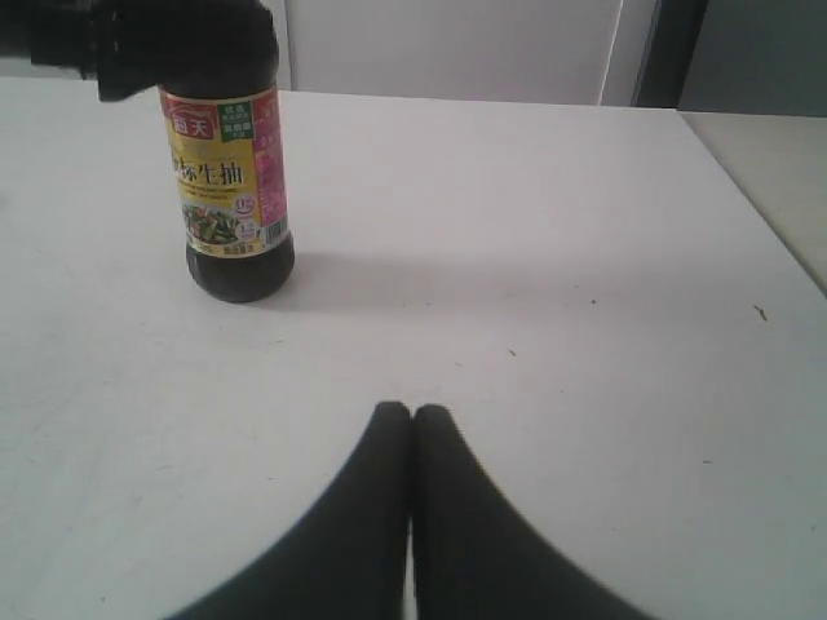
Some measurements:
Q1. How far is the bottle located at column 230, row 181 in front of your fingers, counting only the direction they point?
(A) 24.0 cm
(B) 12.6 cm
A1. A

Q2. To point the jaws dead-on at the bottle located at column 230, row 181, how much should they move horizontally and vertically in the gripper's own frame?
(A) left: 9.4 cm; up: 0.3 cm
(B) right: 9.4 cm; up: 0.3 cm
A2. A

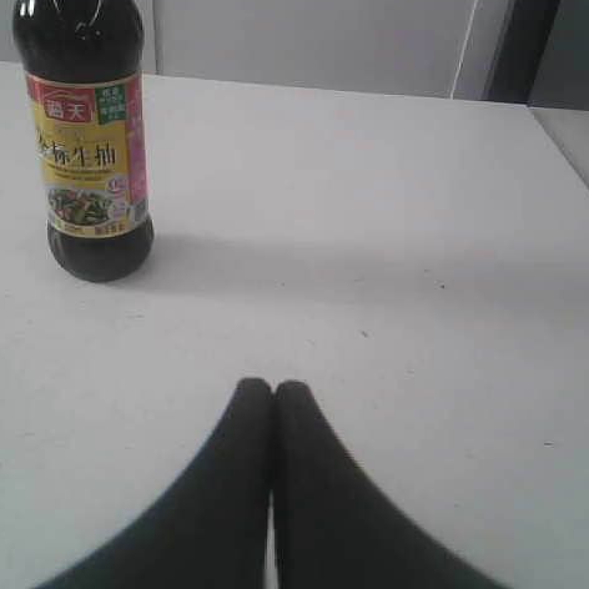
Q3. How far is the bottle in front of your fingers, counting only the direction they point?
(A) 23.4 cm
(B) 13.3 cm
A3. A

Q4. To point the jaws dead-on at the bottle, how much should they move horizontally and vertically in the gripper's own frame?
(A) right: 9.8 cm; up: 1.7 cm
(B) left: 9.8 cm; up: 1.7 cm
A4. B

